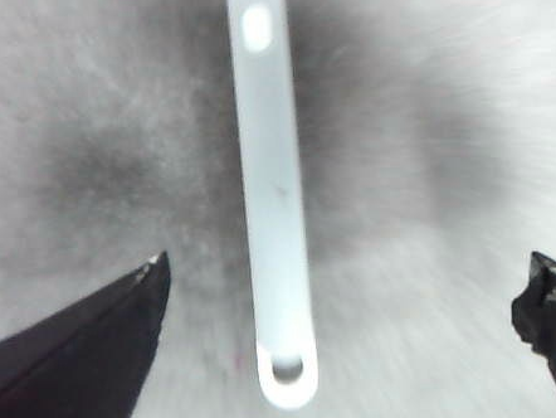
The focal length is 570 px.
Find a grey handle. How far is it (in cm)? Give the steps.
Position in the image: (271, 170)
Edge pixels: (238, 134), (295, 129)
Span in pixels = √((295 − 238)² + (134 − 129)²) = 57 px
Actual span ≈ 2.0 cm
Depth = focal length × actual span / span in pixels = 570 × 2.0 / 57 = 20.0 cm
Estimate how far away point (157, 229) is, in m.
0.195
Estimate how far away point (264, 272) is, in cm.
18.8
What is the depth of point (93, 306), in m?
0.104
